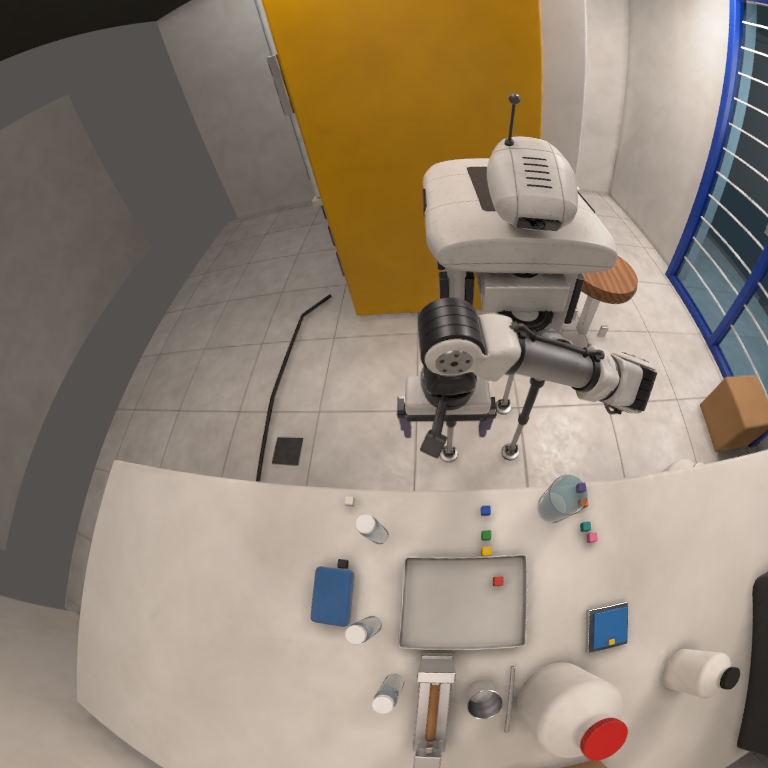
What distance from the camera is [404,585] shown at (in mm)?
653

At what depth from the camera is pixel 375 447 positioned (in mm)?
1848

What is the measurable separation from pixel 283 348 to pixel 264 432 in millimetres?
707

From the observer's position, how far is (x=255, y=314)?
2.69 meters

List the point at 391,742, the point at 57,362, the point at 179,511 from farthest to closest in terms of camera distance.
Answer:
1. the point at 57,362
2. the point at 179,511
3. the point at 391,742

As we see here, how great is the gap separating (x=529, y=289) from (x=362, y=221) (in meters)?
1.40

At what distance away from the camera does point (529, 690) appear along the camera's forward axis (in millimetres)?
427

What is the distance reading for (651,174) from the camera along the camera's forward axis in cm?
216.8

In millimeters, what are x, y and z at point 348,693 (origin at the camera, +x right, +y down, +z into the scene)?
(-81, 702, 524)

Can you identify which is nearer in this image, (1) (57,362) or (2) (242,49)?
(2) (242,49)

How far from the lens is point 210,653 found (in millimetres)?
591

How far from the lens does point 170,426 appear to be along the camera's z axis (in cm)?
217.3

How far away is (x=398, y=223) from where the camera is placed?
1768mm

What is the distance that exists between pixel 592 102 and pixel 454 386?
4.29 meters

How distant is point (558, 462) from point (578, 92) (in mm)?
2032

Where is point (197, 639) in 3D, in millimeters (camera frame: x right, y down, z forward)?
(-503, 689, 614)

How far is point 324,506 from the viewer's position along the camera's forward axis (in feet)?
2.63

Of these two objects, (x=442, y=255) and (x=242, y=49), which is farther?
(x=242, y=49)

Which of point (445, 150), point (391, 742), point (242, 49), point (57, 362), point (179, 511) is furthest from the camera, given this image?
point (57, 362)

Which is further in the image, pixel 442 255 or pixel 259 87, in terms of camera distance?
pixel 259 87

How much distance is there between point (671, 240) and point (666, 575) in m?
3.24

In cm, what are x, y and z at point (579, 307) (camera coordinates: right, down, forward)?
(147.8, -57.8, 218.3)

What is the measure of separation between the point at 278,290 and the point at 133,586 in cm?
259.2
